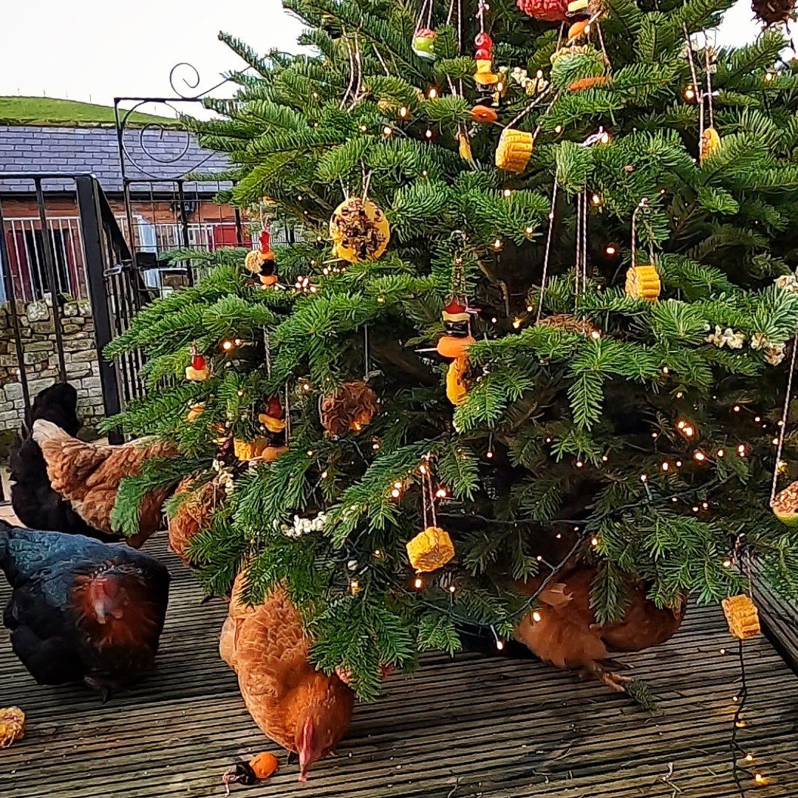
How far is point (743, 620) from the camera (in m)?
1.163
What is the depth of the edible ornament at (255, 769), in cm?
140.8
